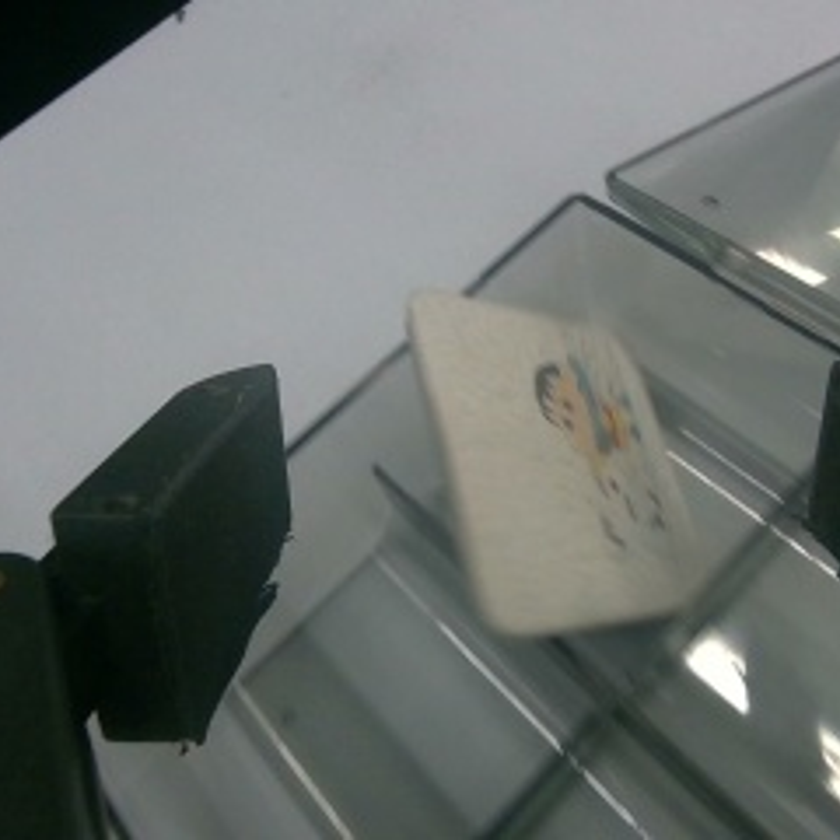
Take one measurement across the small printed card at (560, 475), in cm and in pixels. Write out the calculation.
Actual size ≈ 5.6 cm
Endpoints: (522, 314), (595, 624)
Size in pixels = √((595 − 522)² + (624 − 314)²) = 318 px
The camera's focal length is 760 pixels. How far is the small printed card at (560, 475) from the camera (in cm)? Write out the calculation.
Depth = focal length × actual size ÷ size in pixels = 760 × 5.6 ÷ 318 = 13.4 cm
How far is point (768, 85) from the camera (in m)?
0.215
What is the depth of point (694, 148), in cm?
20.8
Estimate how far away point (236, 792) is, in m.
0.144
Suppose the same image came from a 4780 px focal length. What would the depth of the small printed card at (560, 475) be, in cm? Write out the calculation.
Depth = focal length × actual size ÷ size in pixels = 4780 × 5.6 ÷ 318 = 84.2 cm
